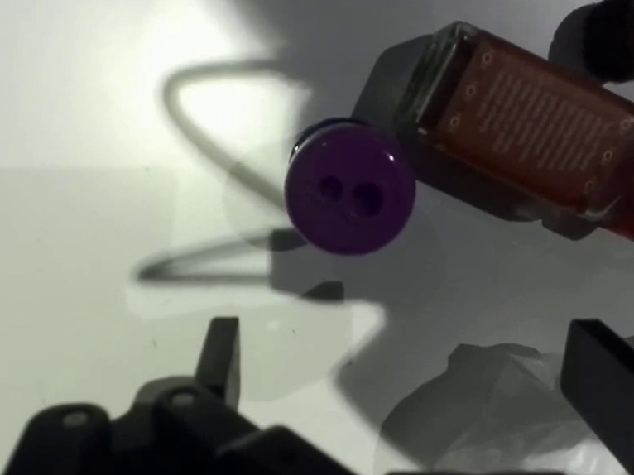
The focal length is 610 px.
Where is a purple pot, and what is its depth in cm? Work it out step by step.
Pixel: (350, 188)
Edges: (290, 163), (409, 216)
Apparent size = √((409 − 290)² + (216 − 163)²) = 130 px
Real size ≈ 4.5 cm
Depth = focal length × real size / apparent size = 610 × 4.5 / 130 = 21.1 cm
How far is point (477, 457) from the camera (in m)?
0.258
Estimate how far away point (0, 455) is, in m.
0.305
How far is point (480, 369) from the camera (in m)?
0.286
